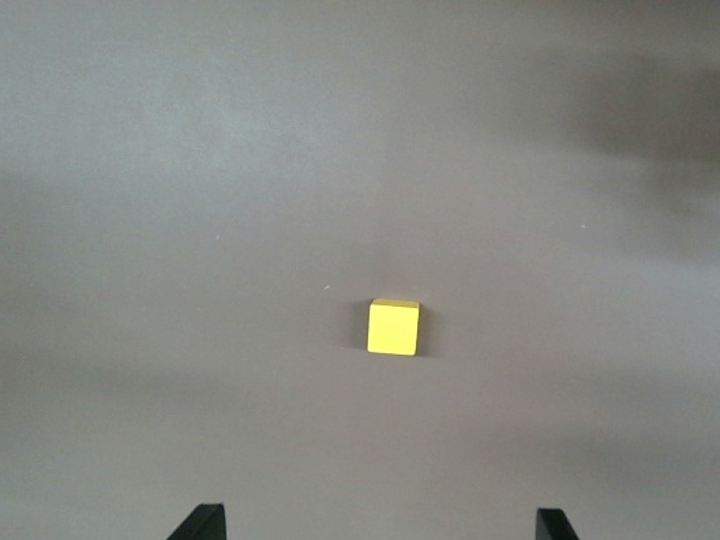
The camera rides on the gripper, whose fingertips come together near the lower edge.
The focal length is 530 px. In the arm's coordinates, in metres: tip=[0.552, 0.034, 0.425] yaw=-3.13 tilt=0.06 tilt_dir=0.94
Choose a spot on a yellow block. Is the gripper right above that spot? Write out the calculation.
Yellow block: pixel (394, 319)
Spot straight below the gripper: (421, 318)
Error right in the image ≈ -0.026 m
Error up in the image ≈ 0.006 m
Image right, in the arm's axes = (cos(yaw), sin(yaw)) = (cos(-3.13), sin(-3.13)) = (-1.000, -0.012)
Image up, in the arm's axes = (-sin(yaw), cos(yaw)) = (0.012, -1.000)
Move = error right × image right + error up × image up = -0.026 × (-1.000, -0.012) + 0.006 × (0.012, -1.000) = (0.026, -0.006) m
Target = tip + move = (0.552, 0.034) + (0.026, -0.006) = (0.578, 0.028) m
Distance to move = √(0.026² + (-0.006)²) = 0.027 m
Lined up (within 0.02 m)? 0.027 ≥ 0.02, so no
